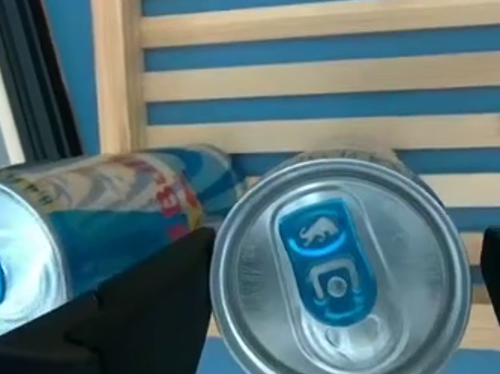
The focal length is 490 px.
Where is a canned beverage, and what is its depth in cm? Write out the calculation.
Position in the image: (343, 283)
Opposite edges: (230, 348), (448, 218)
Apparent size = √((448 − 230)² + (348 − 218)²) = 254 px
Real size ≈ 5.1 cm
Depth = focal length × real size ÷ apparent size = 490 × 5.1 ÷ 254 = 9.8 cm
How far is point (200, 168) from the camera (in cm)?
20.1
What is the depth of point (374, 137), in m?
0.23
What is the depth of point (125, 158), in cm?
17.1
